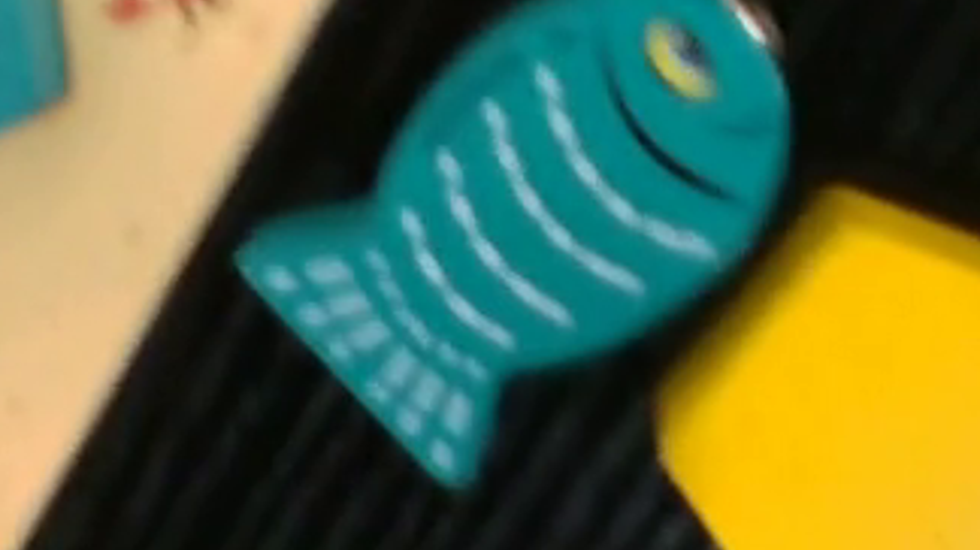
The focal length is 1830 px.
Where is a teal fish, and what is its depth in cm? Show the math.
Pixel: (588, 167)
Edges: (345, 382), (760, 16)
Size in pixels = √((760 − 345)² + (382 − 16)²) = 553 px
True size ≈ 4.2 cm
Distance = focal length × true size / size in pixels = 1830 × 4.2 / 553 = 13.9 cm
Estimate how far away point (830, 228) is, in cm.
13.7
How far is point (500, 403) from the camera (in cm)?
14.8
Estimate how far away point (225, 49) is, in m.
0.135
